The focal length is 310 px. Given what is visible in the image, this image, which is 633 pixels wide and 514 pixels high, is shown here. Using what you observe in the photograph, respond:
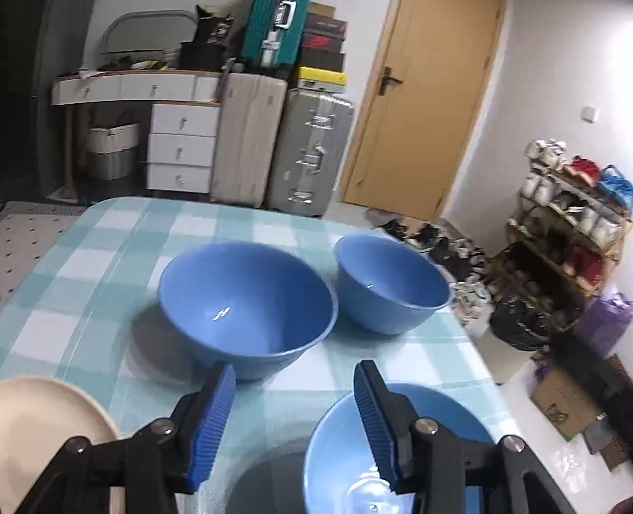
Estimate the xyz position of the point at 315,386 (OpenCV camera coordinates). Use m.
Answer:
(0.000, 0.138, 0.306)

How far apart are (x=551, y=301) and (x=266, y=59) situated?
6.110 ft

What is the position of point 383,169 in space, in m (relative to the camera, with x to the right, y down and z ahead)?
(0.504, -0.654, 2.188)

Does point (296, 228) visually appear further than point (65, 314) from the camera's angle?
Yes

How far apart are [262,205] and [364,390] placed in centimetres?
164.6

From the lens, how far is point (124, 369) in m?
0.25

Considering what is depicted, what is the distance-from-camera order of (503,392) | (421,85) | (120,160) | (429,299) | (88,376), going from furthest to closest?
(421,85), (120,160), (503,392), (429,299), (88,376)

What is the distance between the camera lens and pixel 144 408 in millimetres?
223

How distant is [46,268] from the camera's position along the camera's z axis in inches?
12.57

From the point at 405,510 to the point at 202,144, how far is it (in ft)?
5.21

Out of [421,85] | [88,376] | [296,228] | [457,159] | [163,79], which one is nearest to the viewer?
[88,376]

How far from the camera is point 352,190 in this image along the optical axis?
224.2 centimetres

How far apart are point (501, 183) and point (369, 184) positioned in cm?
100.5

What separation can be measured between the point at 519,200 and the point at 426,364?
160.8 centimetres

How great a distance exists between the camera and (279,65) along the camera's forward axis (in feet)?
4.33

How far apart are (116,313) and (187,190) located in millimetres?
1367

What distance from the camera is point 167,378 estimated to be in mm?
260

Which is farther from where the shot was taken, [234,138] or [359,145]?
[359,145]

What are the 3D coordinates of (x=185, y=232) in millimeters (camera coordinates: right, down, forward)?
(-226, -46, 500)

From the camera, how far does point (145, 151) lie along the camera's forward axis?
1.44 m

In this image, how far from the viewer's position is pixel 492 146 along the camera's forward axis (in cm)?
199.0

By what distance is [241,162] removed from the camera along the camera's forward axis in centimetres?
149.1

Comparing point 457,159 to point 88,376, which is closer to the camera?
point 88,376
